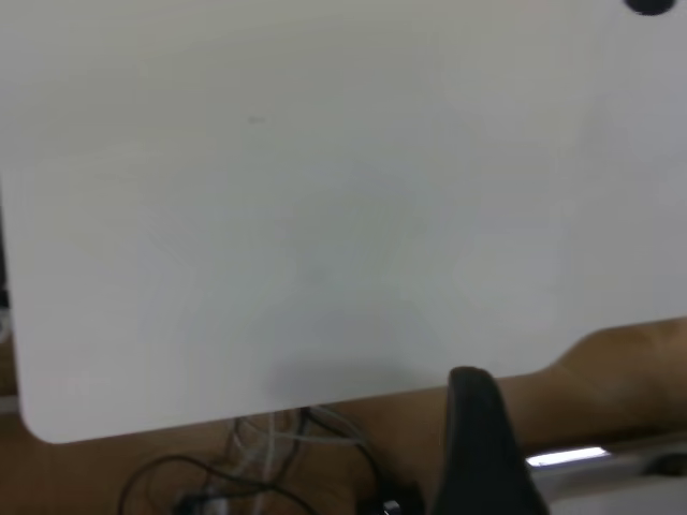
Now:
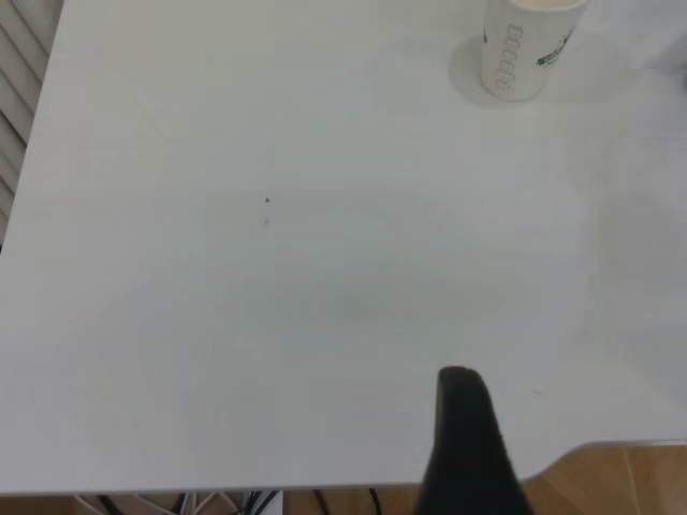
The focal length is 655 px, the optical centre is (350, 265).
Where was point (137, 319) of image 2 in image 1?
[154, 267]
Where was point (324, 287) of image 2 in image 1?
[327, 210]
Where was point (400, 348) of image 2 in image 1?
[409, 263]
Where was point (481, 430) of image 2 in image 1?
on the gripper
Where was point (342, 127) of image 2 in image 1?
[318, 20]
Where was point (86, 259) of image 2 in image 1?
[87, 212]
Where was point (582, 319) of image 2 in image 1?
[584, 209]
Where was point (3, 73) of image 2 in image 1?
out of view
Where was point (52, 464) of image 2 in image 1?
[112, 411]
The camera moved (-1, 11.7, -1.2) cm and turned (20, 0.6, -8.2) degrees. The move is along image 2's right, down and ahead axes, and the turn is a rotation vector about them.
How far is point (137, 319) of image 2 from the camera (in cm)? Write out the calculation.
In image 1: (154, 267)
Lens distortion: small
Corrected for the turn = (154, 267) rotated by (-20, -0.6, 8.2) degrees = (120, 474)
Parallax in y = 474 - 319 = 155 px
Pixels from centre = 474 - 265 = 209 px
Depth = (focal length * move down - pixels from centre * move ahead) / parallax = (655 * 11.7 - 209 * (-1.2)) / 155 = (7663.5 - (-250.8)) / 155 = 7914.3 / 155 = 51.1 cm
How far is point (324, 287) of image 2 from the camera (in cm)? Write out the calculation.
In image 1: (327, 210)
Lens distortion: small
Corrected for the turn = (327, 210) rotated by (-20, -0.6, 8.2) degrees = (311, 439)
Parallax in y = 439 - 287 = 152 px
Pixels from centre = 439 - 265 = 174 px
Depth = (focal length * move down - pixels from centre * move ahead) / parallax = (655 * 11.7 - 174 * (-1.2)) / 152 = (7663.5 - (-208.8)) / 152 = 7872.3 / 152 = 51.8 cm
